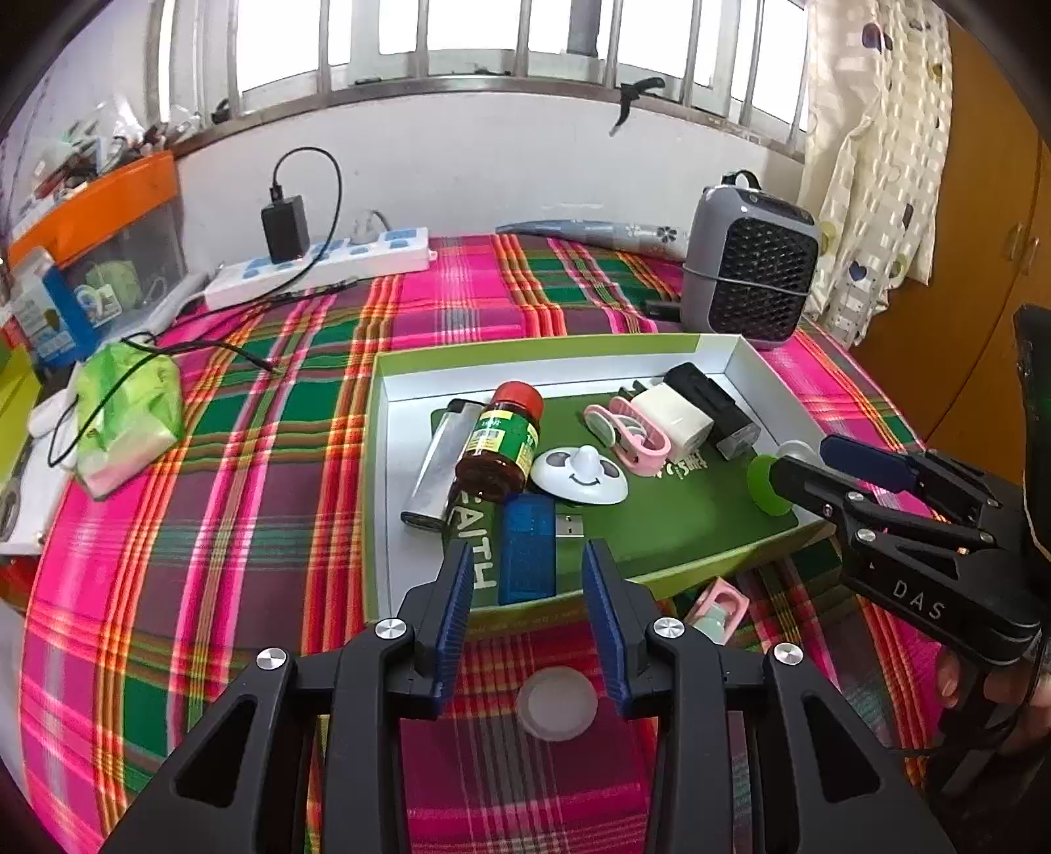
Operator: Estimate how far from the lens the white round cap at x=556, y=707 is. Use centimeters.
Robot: 11.4 cm.
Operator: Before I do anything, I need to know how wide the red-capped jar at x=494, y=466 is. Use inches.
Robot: 1.1 in.
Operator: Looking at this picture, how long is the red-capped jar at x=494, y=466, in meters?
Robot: 0.060 m.
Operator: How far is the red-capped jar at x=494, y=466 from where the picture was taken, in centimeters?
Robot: 16.8 cm.
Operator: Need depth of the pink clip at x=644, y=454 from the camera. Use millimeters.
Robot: 192 mm.
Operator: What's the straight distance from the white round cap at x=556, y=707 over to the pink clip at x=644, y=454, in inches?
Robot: 4.8 in.
